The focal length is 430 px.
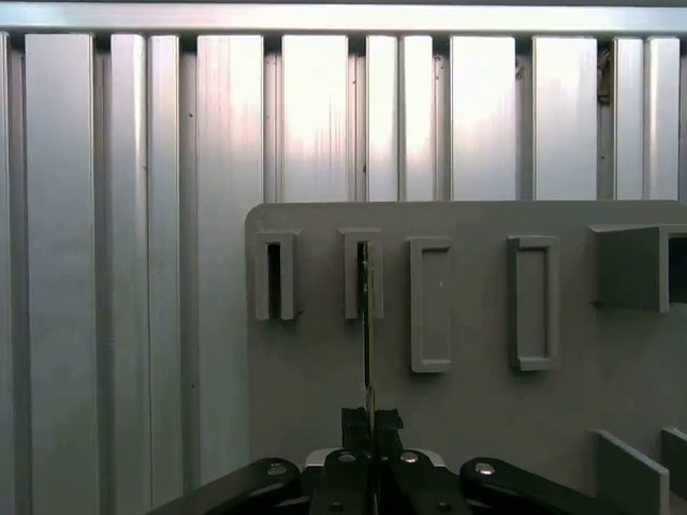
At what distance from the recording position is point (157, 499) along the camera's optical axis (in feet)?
0.658

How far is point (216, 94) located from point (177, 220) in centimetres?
6.2

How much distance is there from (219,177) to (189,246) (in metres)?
0.035

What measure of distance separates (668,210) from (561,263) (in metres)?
0.058

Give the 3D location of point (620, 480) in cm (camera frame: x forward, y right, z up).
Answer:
(18.0, 11.9, -9.3)

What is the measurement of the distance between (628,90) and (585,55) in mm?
27

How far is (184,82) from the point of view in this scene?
20.1cm

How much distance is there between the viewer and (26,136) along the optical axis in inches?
7.89

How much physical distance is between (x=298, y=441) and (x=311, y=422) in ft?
0.035

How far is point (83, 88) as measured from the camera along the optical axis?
0.650ft

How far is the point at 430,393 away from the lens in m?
0.195

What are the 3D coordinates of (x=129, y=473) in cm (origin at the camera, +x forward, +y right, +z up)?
(20.0, -10.1, -10.0)

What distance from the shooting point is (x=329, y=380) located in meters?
0.194

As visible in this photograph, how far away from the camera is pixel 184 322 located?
20.1cm

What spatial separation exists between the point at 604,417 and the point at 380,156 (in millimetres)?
161

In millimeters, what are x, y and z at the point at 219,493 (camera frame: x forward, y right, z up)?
(94, -27, -51)

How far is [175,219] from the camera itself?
200 millimetres

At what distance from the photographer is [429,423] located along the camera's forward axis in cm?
19.5
